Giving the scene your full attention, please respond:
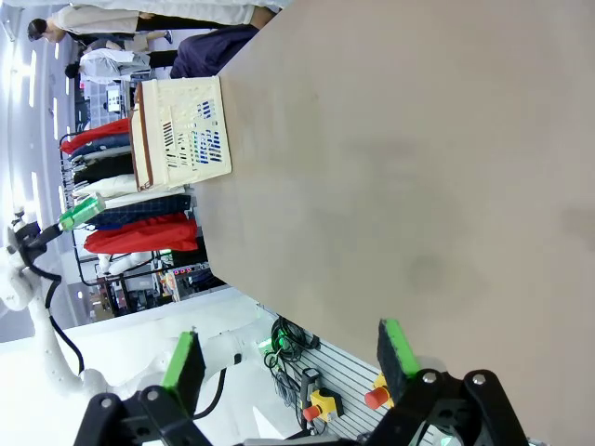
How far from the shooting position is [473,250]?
0.31m

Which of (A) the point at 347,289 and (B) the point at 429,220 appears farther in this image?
(A) the point at 347,289

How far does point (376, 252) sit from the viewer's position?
1.432 feet

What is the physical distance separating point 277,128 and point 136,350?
1.80 meters

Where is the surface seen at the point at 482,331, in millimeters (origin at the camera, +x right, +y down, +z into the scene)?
(197, 108, 309)

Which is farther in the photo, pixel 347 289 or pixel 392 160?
pixel 347 289

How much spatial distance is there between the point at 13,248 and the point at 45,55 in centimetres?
754.6

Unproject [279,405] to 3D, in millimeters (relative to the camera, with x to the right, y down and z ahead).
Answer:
(-75, 706, 1226)

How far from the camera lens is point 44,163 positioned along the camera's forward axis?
16.291ft

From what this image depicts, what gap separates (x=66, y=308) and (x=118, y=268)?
305.4 centimetres

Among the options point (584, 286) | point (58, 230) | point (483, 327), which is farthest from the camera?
point (58, 230)

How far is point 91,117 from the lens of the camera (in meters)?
6.39

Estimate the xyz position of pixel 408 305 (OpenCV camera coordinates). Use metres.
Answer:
(0.140, 0.095, 0.402)

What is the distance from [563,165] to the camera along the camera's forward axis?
0.21 m

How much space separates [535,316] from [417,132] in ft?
0.74

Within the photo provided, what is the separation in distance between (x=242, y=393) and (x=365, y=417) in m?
1.48

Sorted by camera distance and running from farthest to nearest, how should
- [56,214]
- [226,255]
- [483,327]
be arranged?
1. [56,214]
2. [226,255]
3. [483,327]

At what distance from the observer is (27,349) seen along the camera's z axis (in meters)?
1.42

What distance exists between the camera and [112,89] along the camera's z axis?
637.7cm

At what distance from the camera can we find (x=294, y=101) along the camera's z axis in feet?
1.72

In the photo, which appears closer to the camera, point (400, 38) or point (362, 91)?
point (400, 38)

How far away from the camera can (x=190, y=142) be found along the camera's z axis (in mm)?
746

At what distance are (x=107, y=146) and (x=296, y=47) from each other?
5.812 ft
